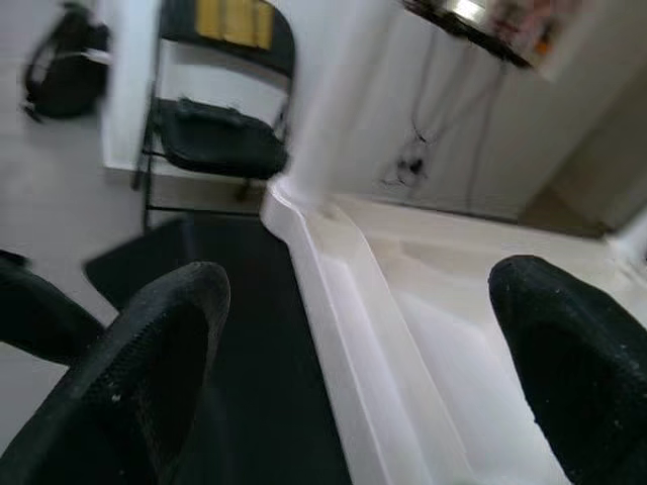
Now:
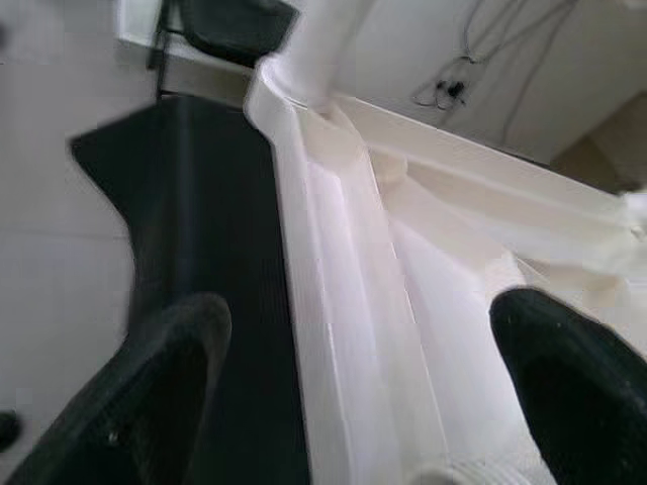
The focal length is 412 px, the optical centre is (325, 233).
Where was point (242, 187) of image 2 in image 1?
[270, 284]
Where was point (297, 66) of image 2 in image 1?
[301, 181]
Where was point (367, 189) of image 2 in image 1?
[374, 270]
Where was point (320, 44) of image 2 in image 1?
[318, 164]
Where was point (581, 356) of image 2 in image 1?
on the gripper
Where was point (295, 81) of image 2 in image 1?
[301, 193]
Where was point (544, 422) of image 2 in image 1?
on the gripper
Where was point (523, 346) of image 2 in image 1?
on the gripper
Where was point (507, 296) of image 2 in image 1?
on the gripper
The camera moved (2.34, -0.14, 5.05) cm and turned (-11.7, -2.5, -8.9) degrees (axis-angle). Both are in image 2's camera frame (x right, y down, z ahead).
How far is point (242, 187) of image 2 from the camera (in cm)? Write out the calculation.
Match in image 1: (270, 284)
Lens distortion: small
Without the rotation = (270, 284) rotated by (11.7, 2.5, 8.9) degrees = (288, 192)
Disparity in x = 288 - 242 = 46 px
Pixels from centre = 288 - 325 = -37 px
Depth = (focal length · move right - pixels from centre · move ahead) / disparity = (412 · 2.34 - (-37) · 5.05) / 46 = (964.08 - (-186.85)) / 46 = 1150.93 / 46 = 25.0 cm
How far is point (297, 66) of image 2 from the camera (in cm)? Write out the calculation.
Match in image 1: (301, 181)
Lens distortion: small
Without the rotation = (301, 181) rotated by (11.7, 2.5, 8.9) degrees = (334, 91)
Disparity in x = 334 - 297 = 37 px
Pixels from centre = 334 - 325 = 9 px
Depth = (focal length · move right - pixels from centre · move ahead) / disparity = (412 · 2.34 - 9 · 5.05) / 37 = (964.08 - 45.45) / 37 = 918.63 / 37 = 24.8 cm
